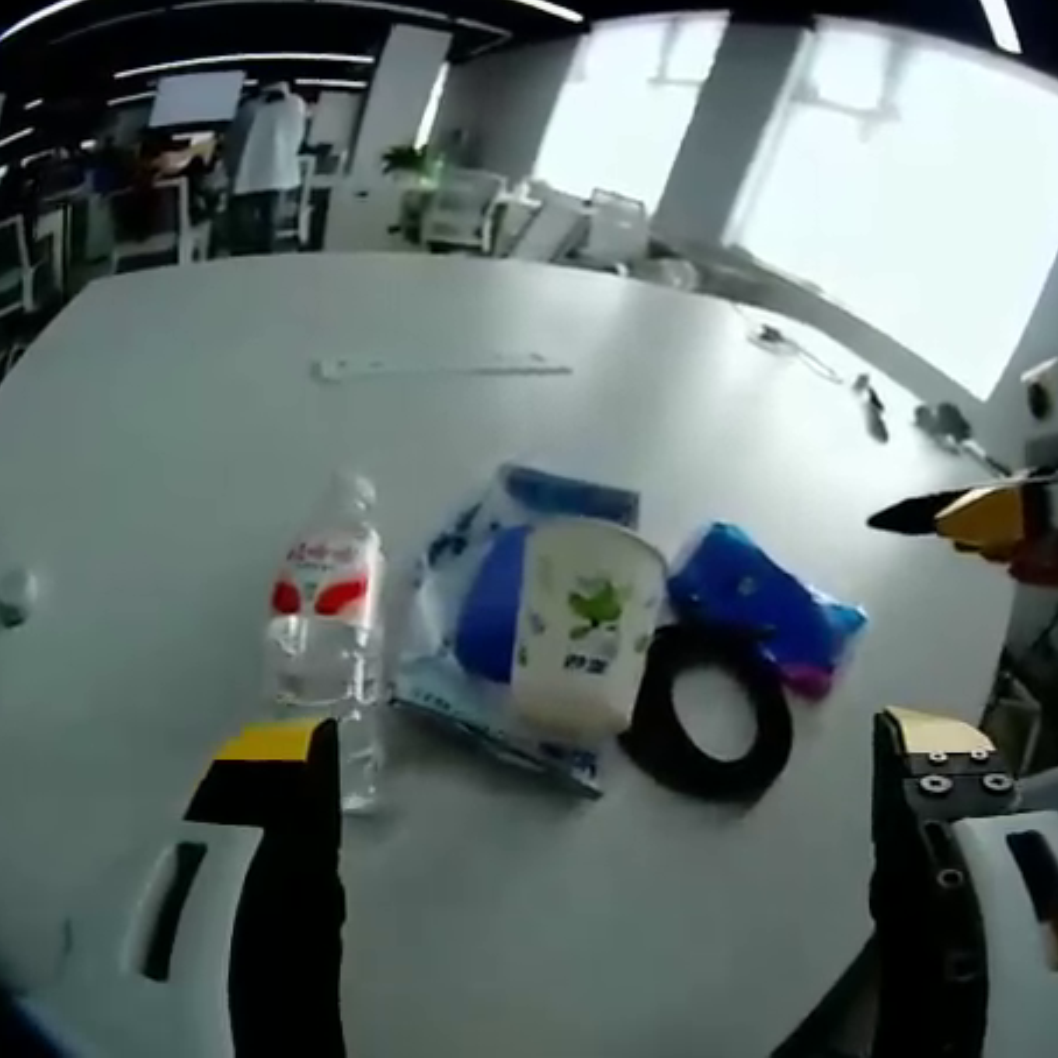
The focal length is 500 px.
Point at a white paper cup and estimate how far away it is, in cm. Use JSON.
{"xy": [593, 579], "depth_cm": 20.7}
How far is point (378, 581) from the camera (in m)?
0.207
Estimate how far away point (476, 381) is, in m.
0.487
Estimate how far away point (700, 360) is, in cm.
79.3
